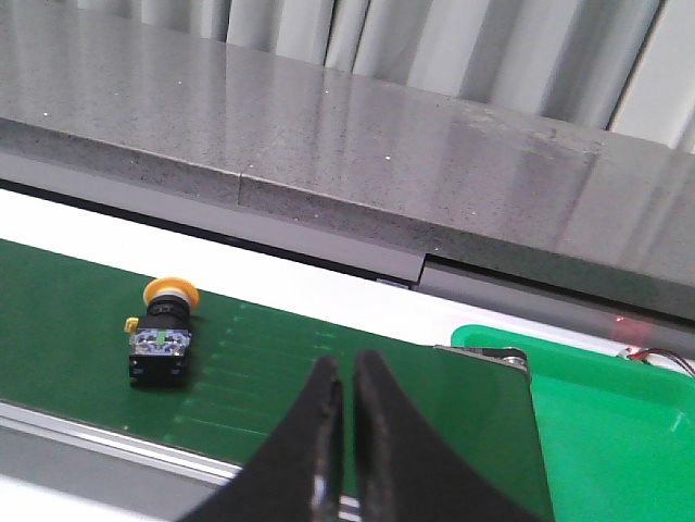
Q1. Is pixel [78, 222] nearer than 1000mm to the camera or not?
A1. Yes.

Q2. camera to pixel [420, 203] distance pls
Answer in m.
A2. 0.607m.

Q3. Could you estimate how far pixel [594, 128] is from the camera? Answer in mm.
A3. 1091mm.

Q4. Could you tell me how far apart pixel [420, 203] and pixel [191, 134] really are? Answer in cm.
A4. 29.0cm.

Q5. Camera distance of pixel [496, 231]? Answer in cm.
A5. 58.2cm.

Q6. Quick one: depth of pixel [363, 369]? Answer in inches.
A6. 4.0in.

